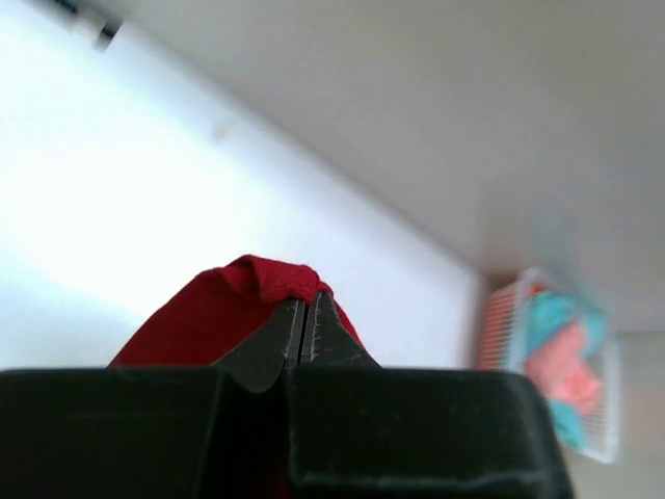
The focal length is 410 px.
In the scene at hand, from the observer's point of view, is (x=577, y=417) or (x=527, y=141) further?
(x=577, y=417)

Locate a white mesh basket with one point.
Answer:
(499, 322)

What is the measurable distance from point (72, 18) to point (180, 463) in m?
0.524

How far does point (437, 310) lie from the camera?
2.153 feet

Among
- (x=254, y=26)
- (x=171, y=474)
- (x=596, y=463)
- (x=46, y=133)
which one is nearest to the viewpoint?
(x=171, y=474)

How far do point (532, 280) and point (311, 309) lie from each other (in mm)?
705

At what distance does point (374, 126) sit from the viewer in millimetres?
532

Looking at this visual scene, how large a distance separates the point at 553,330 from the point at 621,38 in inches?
18.47

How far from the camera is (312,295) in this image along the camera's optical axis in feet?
0.434

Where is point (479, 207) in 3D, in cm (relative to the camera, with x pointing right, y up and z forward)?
(23.5, 7.0, 61.7)

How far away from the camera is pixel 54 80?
1.304 ft

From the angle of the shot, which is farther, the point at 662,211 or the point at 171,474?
the point at 662,211

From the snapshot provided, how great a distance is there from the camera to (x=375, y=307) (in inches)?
22.98

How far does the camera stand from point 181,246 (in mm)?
444

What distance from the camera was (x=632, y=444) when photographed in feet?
2.675

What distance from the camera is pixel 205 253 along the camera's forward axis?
1.500 feet

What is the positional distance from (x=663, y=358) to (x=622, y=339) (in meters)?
0.073

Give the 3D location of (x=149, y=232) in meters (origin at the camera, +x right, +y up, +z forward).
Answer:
(-0.184, 0.022, 0.427)
